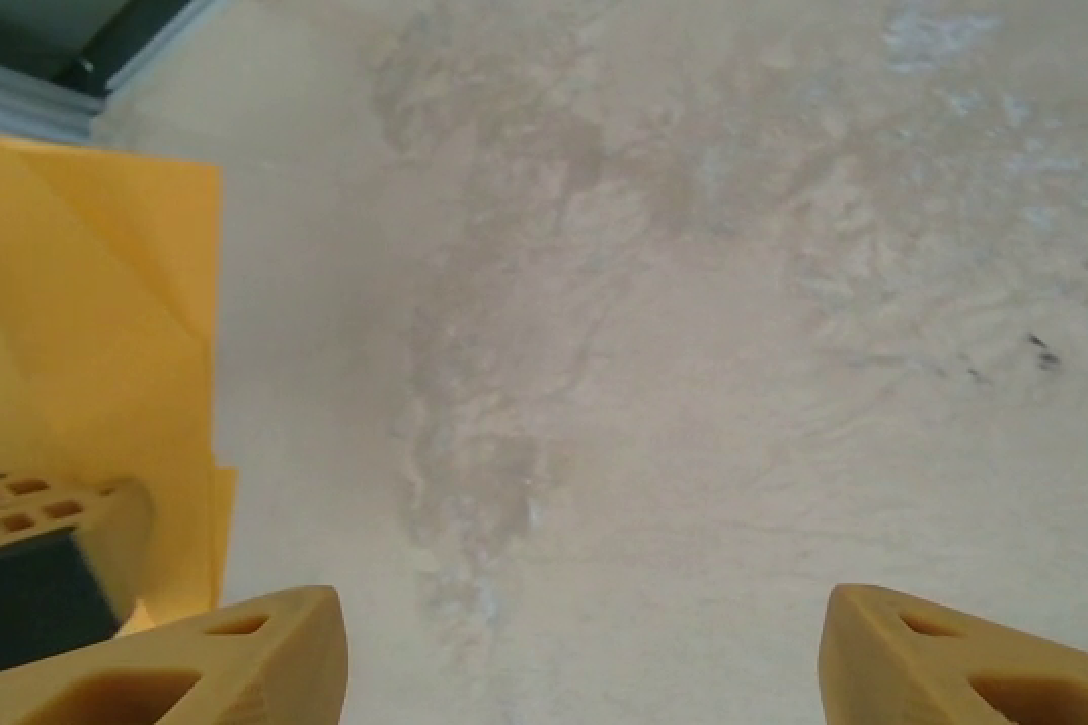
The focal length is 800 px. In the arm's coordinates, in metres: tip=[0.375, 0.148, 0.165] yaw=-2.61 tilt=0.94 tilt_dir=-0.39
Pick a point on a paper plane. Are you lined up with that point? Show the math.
Paper plane: pixel (78, 320)
Where the gripper would land if lowered vertically: (962, 569)
Offset right in the picture ~ -0.200 m
Offset up in the picture ~ 0.071 m
Picture right, in the arm's axes = (cos(yaw), sin(yaw)) = (cos(-2.61), sin(-2.61)) = (-0.862, -0.507)
Picture up, in the arm's axes = (-sin(yaw), cos(yaw)) = (0.507, -0.862)
Move = offset right * picture right + offset up * picture up = -0.200 * (-0.862, -0.507) + 0.071 * (0.507, -0.862) = (0.208, 0.040) m
New position = tip + move = (0.375, 0.148) + (0.208, 0.040) = (0.583, 0.188) m
Distance to move = sqrt(0.208**2 + 0.040**2) = 0.212 m
Lined up (within 0.02 m)? 0.212 >= 0.02, so no
